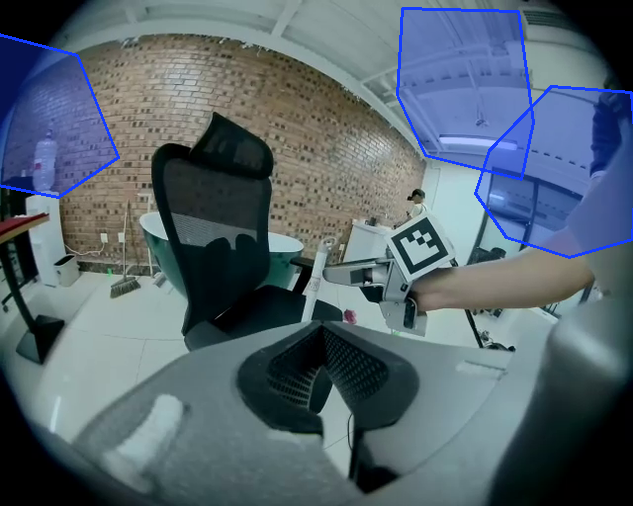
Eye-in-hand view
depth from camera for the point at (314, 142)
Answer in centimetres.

137

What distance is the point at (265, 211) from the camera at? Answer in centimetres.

66

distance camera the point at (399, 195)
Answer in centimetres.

238

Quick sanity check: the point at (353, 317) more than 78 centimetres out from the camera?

yes

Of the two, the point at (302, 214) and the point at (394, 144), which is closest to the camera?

point at (302, 214)

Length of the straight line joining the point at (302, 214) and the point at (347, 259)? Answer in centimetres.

95

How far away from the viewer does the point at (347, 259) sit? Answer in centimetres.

213

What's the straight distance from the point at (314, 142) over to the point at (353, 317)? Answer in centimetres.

178

